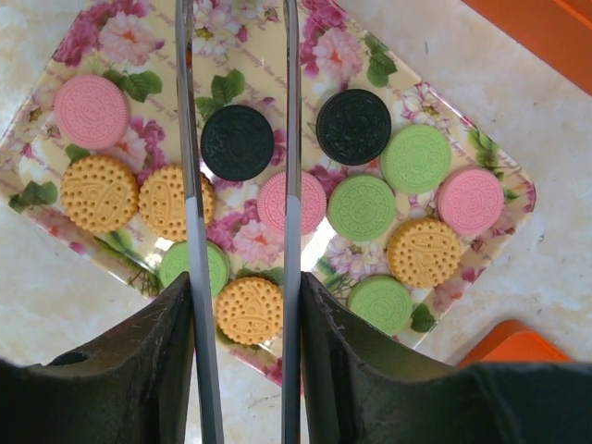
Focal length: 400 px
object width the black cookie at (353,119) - 5 cm.
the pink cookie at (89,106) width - 5 cm.
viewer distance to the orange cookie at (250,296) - 27 cm.
